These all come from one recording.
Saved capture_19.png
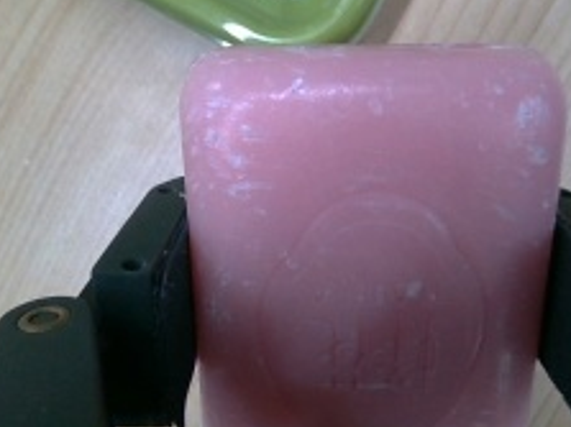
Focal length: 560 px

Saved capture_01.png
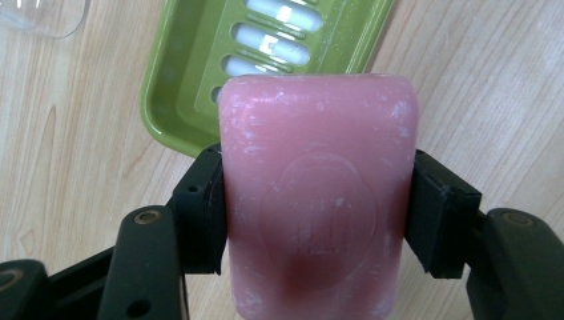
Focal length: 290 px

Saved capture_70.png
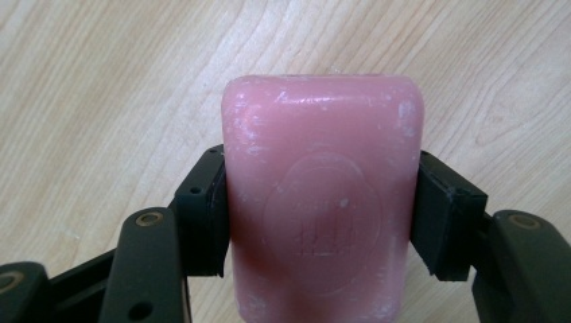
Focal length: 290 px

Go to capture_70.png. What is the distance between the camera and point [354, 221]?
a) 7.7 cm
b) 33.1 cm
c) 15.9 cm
a) 7.7 cm

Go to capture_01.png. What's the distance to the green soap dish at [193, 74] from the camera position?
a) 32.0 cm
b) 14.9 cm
b) 14.9 cm

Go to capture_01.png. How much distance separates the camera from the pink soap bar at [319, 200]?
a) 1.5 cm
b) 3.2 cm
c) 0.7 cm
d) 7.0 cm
d) 7.0 cm

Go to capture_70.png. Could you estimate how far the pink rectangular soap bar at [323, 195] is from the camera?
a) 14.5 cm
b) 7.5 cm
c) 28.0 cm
b) 7.5 cm

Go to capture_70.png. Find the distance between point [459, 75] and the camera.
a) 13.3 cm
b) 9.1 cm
a) 13.3 cm

